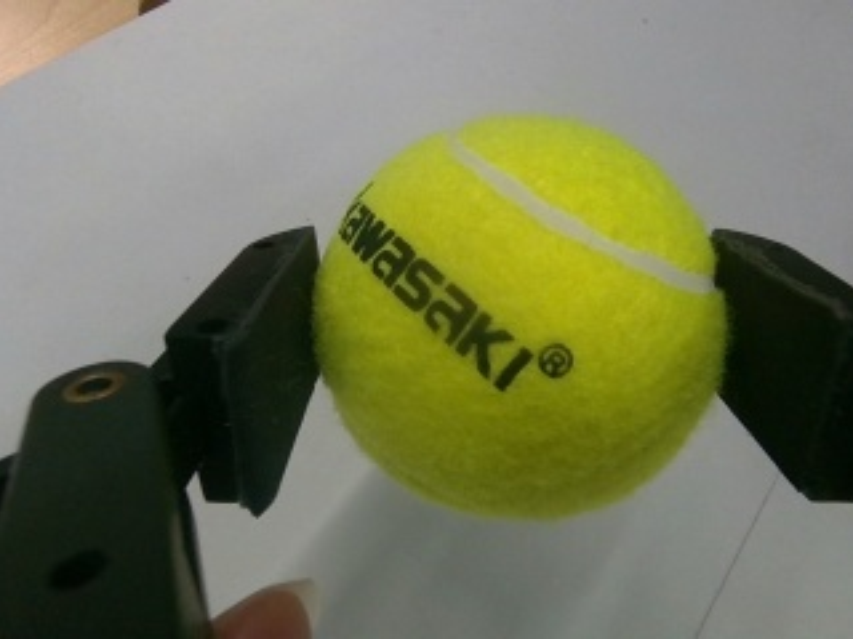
How wide should I open the fingers to get around the tennis ball at (521, 312)? Report lengths in metres. Number only.
0.065
Say the depth of the tennis ball at (521, 312). Report lengths in metres. Number only.
0.082
